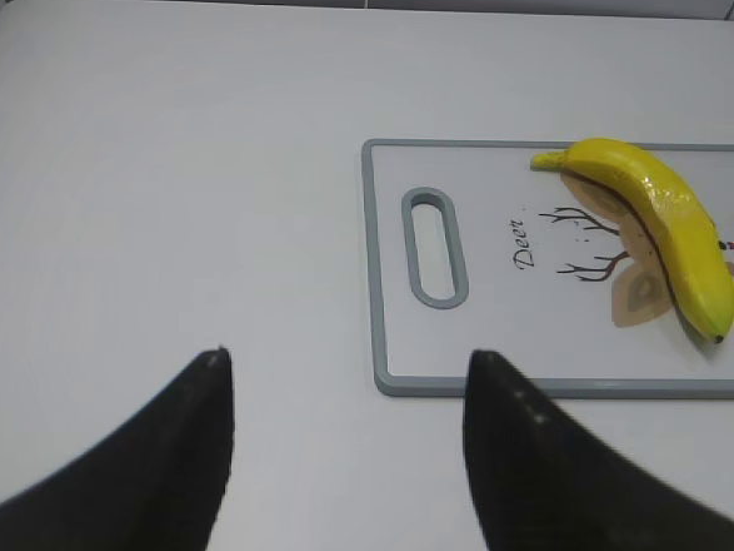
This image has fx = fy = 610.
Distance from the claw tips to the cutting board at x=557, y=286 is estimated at 0.340 m.
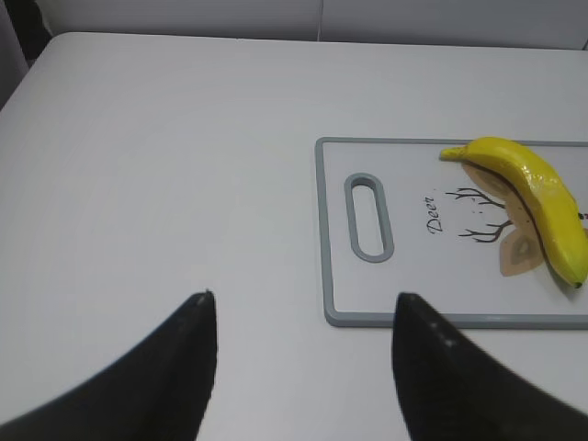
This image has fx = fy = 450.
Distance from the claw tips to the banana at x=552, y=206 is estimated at 0.381 m.
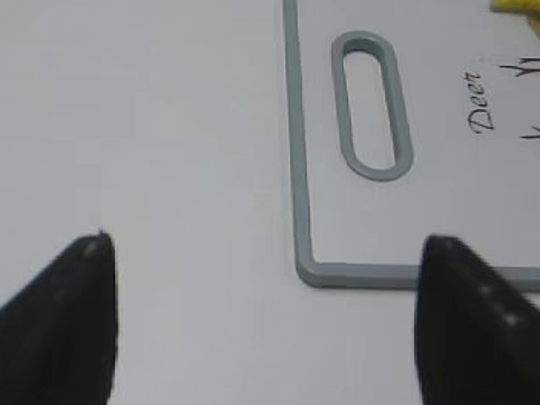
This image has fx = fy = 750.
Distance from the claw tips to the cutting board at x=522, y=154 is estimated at 0.338 m.
